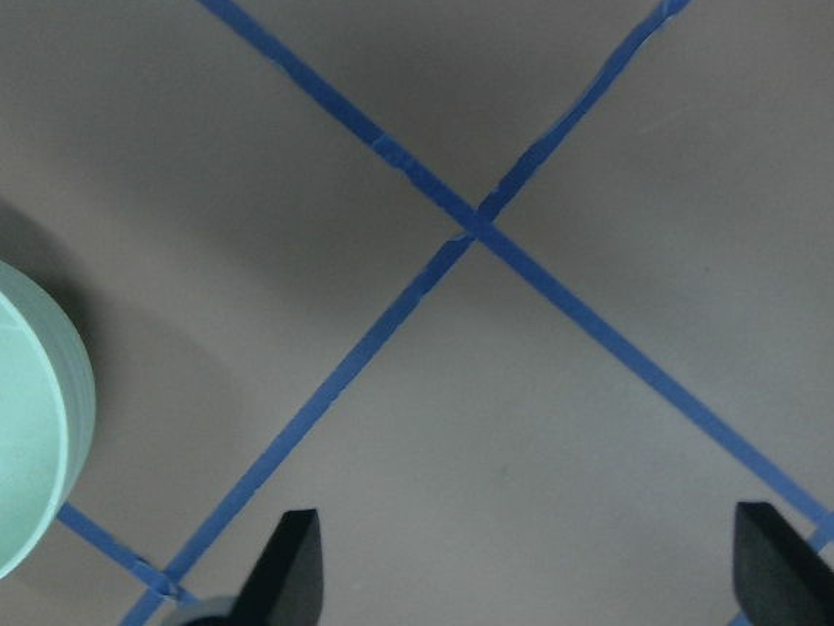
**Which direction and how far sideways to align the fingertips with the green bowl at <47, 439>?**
8.0 in to the left

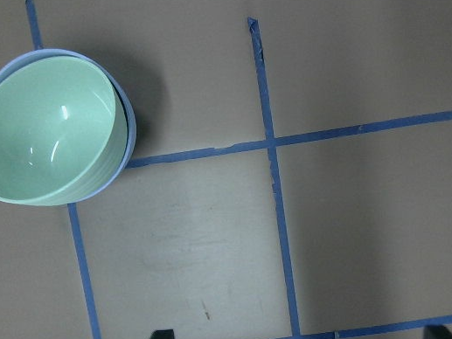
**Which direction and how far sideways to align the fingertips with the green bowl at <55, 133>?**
9.8 in to the left

